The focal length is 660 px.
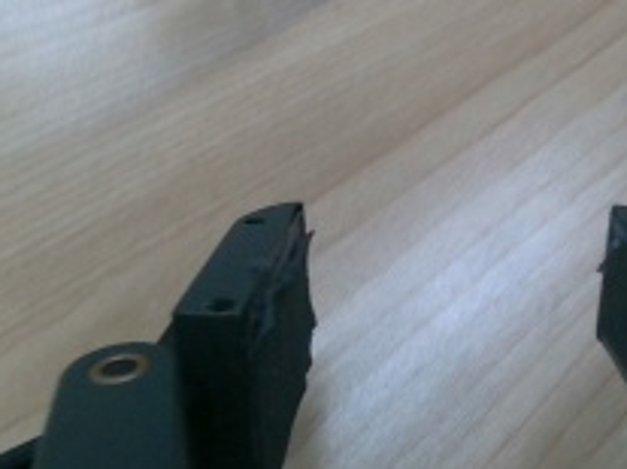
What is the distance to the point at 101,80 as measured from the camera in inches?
6.71

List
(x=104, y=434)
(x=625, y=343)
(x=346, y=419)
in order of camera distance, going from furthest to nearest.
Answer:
(x=346, y=419)
(x=625, y=343)
(x=104, y=434)

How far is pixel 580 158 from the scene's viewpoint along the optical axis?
150 millimetres

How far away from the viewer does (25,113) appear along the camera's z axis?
166 mm

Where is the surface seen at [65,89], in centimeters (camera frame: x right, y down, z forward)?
(-5.8, -3.4, 16.9)

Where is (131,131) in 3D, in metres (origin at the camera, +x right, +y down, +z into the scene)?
(-0.041, -0.024, 0.161)

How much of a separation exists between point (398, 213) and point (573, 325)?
1.77 inches

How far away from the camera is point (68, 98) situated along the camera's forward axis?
16.8 centimetres

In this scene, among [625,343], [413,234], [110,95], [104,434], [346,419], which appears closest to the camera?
[104,434]

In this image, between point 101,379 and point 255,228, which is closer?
point 101,379

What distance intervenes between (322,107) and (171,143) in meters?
0.04

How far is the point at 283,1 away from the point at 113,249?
0.273 feet

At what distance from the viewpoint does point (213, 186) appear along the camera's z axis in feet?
0.50

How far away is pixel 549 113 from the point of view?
158 millimetres

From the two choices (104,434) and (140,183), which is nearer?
(104,434)

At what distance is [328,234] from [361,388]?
35mm

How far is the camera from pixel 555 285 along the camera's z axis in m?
0.13

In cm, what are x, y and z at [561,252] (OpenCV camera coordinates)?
(5.4, 0.4, 13.8)

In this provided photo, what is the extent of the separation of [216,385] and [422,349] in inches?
2.33

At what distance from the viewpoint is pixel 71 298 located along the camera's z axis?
0.14 m

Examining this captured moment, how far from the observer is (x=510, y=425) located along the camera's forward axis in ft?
0.39

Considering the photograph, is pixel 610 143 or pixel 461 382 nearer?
pixel 461 382

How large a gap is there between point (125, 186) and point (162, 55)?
4.0 centimetres
